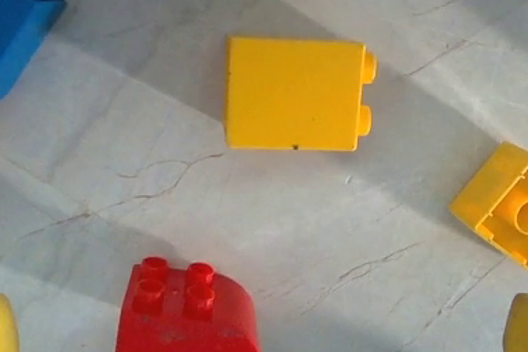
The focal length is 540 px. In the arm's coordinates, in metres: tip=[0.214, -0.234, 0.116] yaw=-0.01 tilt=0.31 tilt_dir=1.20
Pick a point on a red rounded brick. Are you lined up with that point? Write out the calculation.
Red rounded brick: pixel (189, 321)
Spot straight below the gripper: (226, 172)
Gap right in the picture: about -0.014 m
Gap up in the picture: about -0.040 m
Picture right, in the arm's axes = (cos(yaw), sin(yaw)) = (cos(-0.01), sin(-0.01)) = (1.000, -0.010)
Picture up, in the arm's axes = (-sin(yaw), cos(yaw)) = (0.010, 1.000)
Move = gap right * picture right + gap up * picture up = -0.014 * (1.000, -0.010) + (-0.040) * (0.010, 1.000) = (-0.014, -0.040) m
Goal = tip + move = (0.214, -0.234) + (-0.014, -0.040) = (0.200, -0.274) m
Distance to move = sqrt((-0.014)^2 + (-0.040)^2) = 0.042 m
Lined up (within 0.02 m)? 0.042 >= 0.02, so no
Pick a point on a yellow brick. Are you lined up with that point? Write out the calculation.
Yellow brick: pixel (296, 94)
Spot straight below the gripper: (226, 172)
Gap right in the picture: about 0.018 m
Gap up in the picture: about 0.031 m
Picture right, in the arm's axes = (cos(yaw), sin(yaw)) = (cos(-0.01), sin(-0.01)) = (1.000, -0.010)
Picture up, in the arm's axes = (-sin(yaw), cos(yaw)) = (0.010, 1.000)
Move = gap right * picture right + gap up * picture up = 0.018 * (1.000, -0.010) + 0.031 * (0.010, 1.000) = (0.018, 0.031) m
Goal = tip + move = (0.214, -0.234) + (0.018, 0.031) = (0.232, -0.203) m
Distance to move = sqrt(0.018^2 + 0.031^2) = 0.036 m
Lined up (within 0.02 m)? 0.036 >= 0.02, so no
